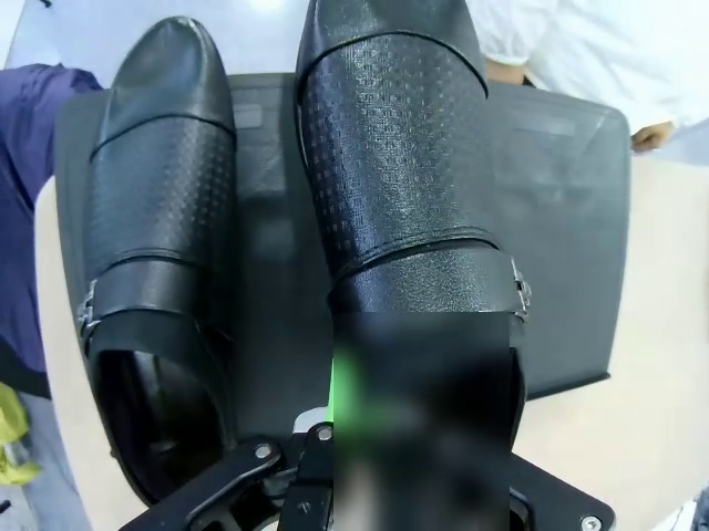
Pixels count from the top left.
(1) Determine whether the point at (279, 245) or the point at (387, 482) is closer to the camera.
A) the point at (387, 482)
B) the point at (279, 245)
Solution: A
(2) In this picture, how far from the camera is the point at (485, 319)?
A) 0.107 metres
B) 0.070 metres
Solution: A
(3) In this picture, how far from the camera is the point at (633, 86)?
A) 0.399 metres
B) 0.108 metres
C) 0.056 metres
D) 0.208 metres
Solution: A
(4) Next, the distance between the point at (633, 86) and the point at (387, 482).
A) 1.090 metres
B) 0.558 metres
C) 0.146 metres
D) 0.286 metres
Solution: B
